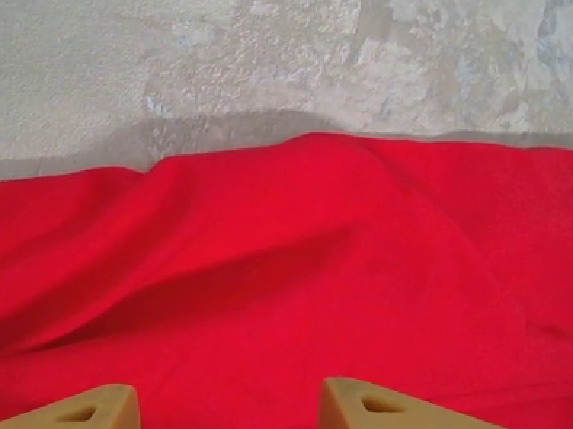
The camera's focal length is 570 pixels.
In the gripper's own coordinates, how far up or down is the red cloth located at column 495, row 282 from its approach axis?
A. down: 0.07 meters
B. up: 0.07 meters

A

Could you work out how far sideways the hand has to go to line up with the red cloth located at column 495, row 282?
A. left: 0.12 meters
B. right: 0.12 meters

B

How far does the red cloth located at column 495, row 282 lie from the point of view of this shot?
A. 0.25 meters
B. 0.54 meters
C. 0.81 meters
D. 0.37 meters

A

